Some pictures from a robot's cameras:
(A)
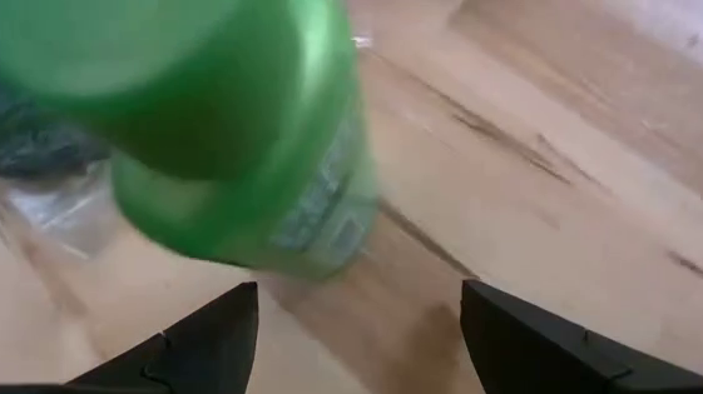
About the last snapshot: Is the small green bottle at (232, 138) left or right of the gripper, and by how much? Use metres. left 0.02 m
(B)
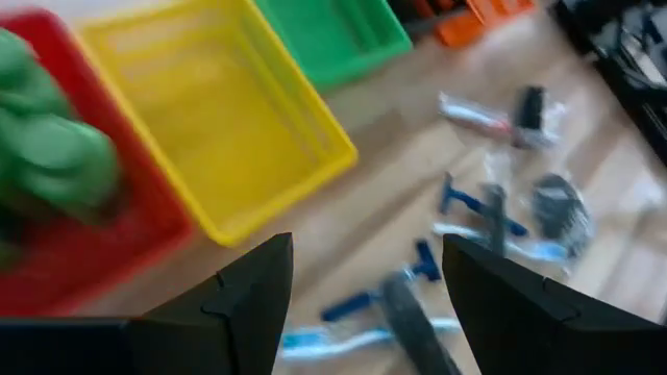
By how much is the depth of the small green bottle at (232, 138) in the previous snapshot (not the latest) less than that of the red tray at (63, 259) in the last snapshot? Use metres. 0.16 m
